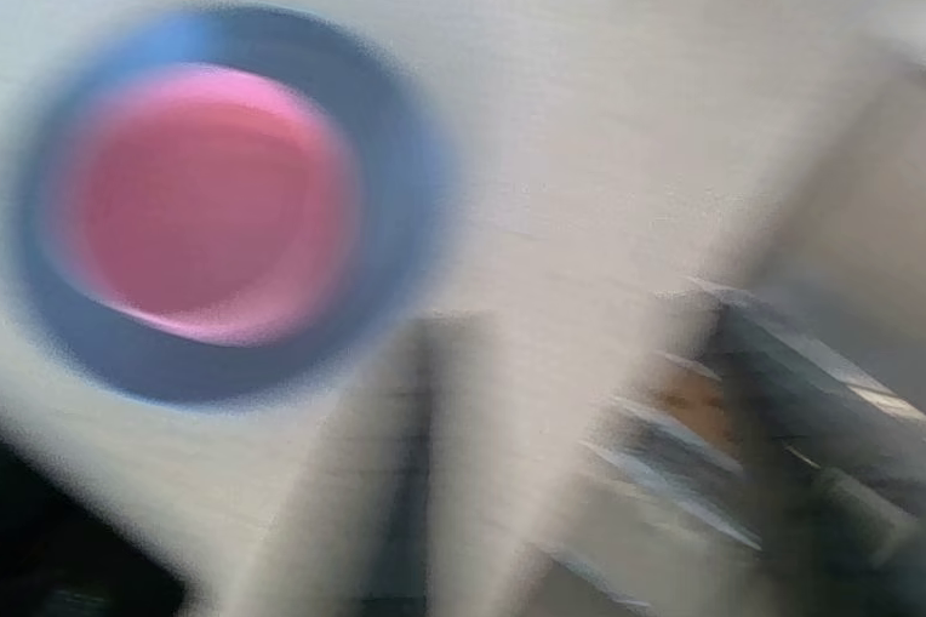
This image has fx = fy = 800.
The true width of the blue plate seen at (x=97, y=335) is 216 mm.
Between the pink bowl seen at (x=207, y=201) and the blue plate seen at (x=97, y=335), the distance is 79 mm.
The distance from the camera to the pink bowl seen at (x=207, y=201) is 375 mm.
